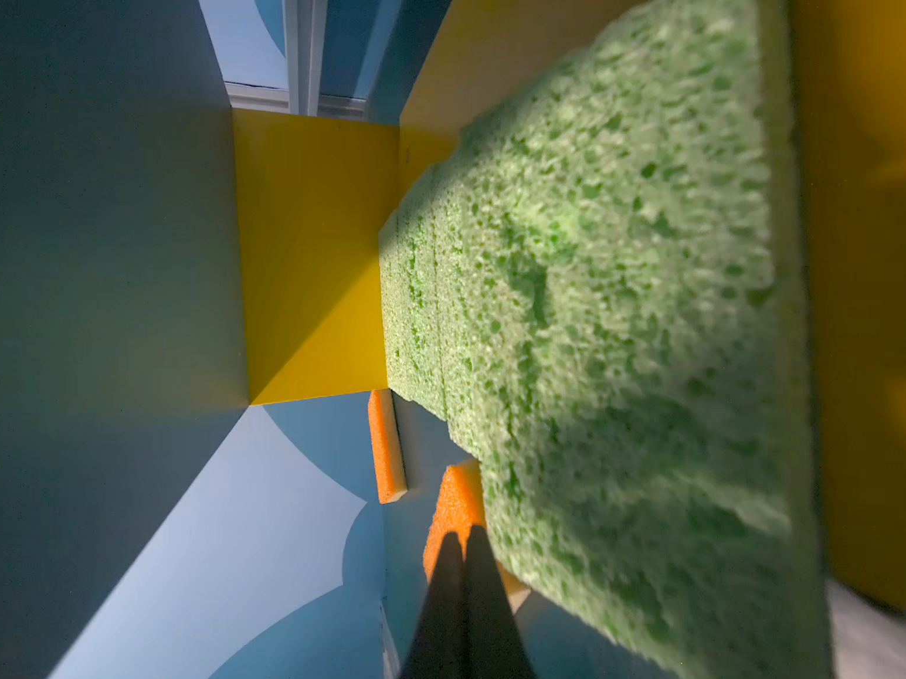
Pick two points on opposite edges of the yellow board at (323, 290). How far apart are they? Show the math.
Real size ≈ 20.1 cm
Edge pixels: (314, 117), (329, 394)
Size in pixels = sqrt((329 - 314)^2 + (394 - 117)^2) = 277 px
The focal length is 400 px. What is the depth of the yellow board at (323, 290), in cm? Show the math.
Distance from the camera = focal length * real size / size in pixels = 400 * 20.1 / 277 = 29.0 cm
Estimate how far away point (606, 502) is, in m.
0.084
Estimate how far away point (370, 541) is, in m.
0.652
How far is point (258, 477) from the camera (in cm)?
58.6
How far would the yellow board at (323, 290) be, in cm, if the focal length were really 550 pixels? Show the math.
Distance from the camera = focal length * real size / size in pixels = 550 * 20.1 / 277 = 39.9 cm
